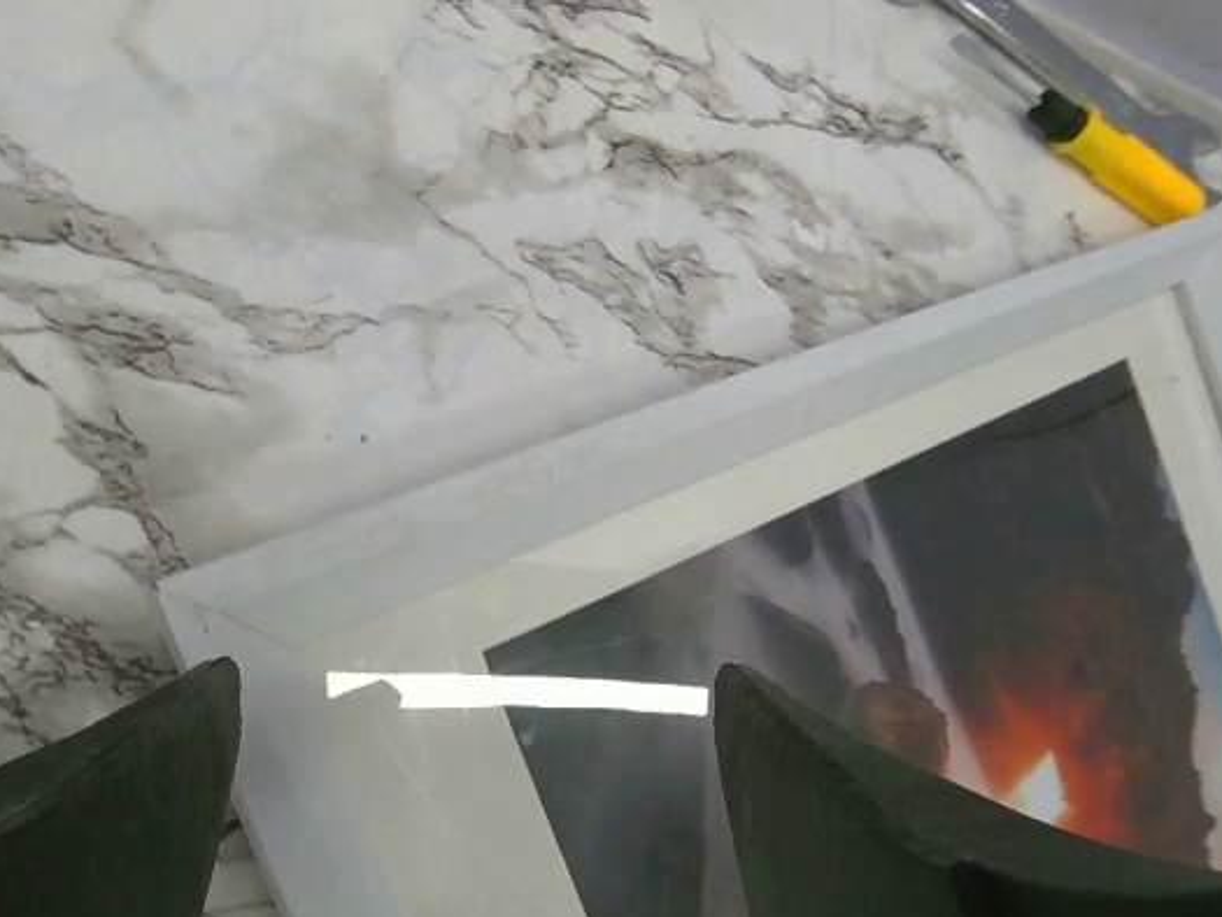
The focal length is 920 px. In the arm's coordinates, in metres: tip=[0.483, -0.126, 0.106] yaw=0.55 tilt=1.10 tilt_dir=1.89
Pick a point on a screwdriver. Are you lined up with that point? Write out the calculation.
Screwdriver: at (1118, 161)
Spot straight below the gripper: (348, 702)
Offset right in the image ≈ 0.305 m
Offset up in the image ≈ 0.220 m
Image right, in the arm's axes = (cos(yaw), sin(yaw)) = (cos(0.55), sin(0.55)) = (0.853, 0.523)
Image up, in the arm's axes = (-sin(yaw), cos(yaw)) = (-0.523, 0.853)
Move = offset right × image right + offset up × image up = 0.305 × (0.853, 0.523) + 0.220 × (-0.523, 0.853) = (0.145, 0.347) m
Target = tip + move = (0.483, -0.126) + (0.145, 0.347) = (0.628, 0.221) m
Distance to move = √(0.145² + 0.347²) = 0.376 m
Lined up (within 0.02 m)? 0.376 ≥ 0.02, so no
